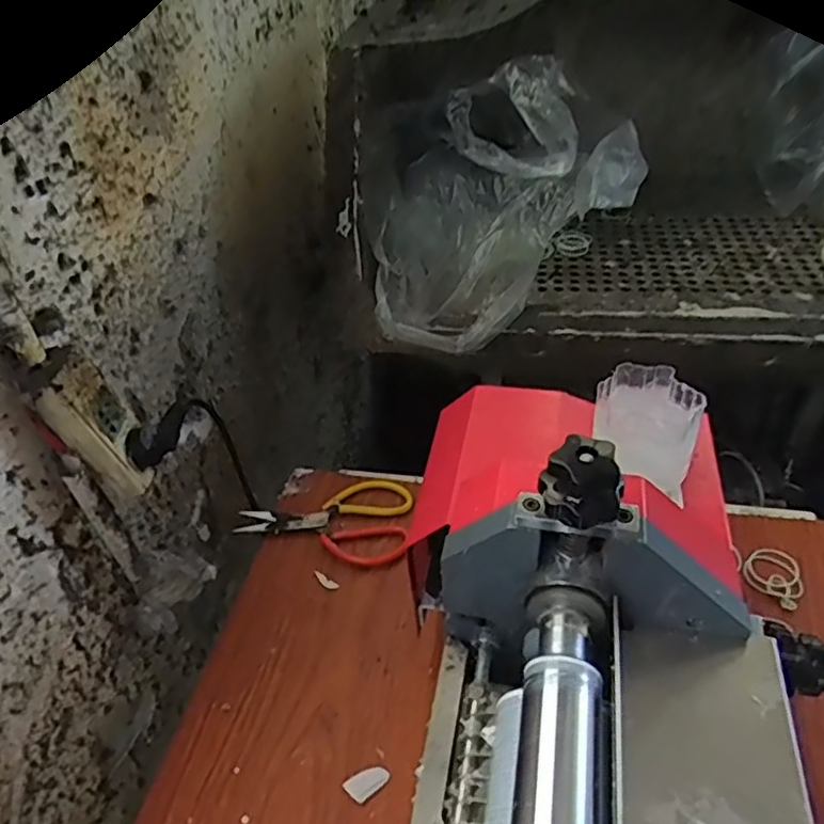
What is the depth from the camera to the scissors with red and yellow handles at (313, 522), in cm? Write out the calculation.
Opposite edges: (239, 511), (405, 537)
Real span parallel to the image plane ≈ 19.0 cm
Apparent span = √((405 − 239)² + (537 − 511)²) = 168 px
Focal length ≈ 670 px
Depth = focal length × real span / apparent span = 670 × 19.0 / 168 = 75.8 cm
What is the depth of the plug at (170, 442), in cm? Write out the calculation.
Opposite edges: (125, 446), (253, 493)
Real span parallel to the image plane ≈ 13.9 cm
Apparent span = √((253 − 125)² + (493 − 446)²) = 136 px
Depth = focal length × real span / apparent span = 670 × 13.9 / 136 = 68.5 cm
